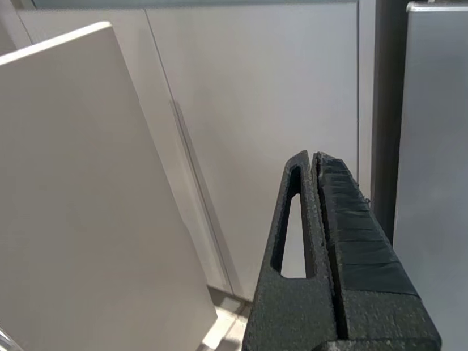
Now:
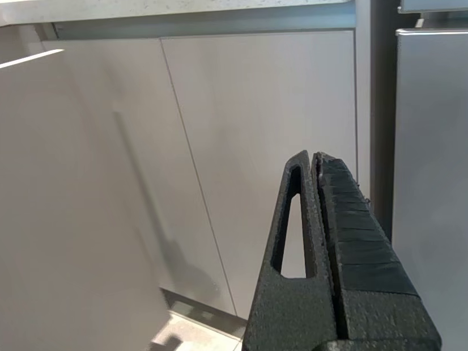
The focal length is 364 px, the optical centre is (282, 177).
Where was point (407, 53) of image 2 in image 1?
[418, 30]
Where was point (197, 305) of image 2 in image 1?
hidden
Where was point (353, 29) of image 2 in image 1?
[356, 1]
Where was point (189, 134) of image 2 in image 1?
[181, 112]
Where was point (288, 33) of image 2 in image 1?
[285, 4]
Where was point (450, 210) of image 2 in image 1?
[456, 197]
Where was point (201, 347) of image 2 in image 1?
hidden
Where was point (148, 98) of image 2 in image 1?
[135, 74]
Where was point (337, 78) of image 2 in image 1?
[339, 54]
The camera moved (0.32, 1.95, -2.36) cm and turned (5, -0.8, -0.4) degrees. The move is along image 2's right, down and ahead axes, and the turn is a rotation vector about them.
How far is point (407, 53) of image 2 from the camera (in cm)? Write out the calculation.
Match in image 1: (418, 30)
Lens distortion: small
Corrected for the turn = (418, 30) rotated by (-5, 0.8, 0.4) degrees = (420, 66)
Parallax in x = 420 - 407 = 13 px
Pixels from centre = 420 - 282 = 138 px
Depth = (focal length * move right - pixels from centre * move ahead) / parallax = (364 * 0.32 - 138 * (-2.36)) / 13 = (116.48 - (-325.68)) / 13 = 442.16 / 13 = 34.0 cm
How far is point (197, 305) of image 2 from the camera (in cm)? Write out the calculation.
Match in image 1: hidden, so can't triangulate
Depth by eye ~ 102.3 cm
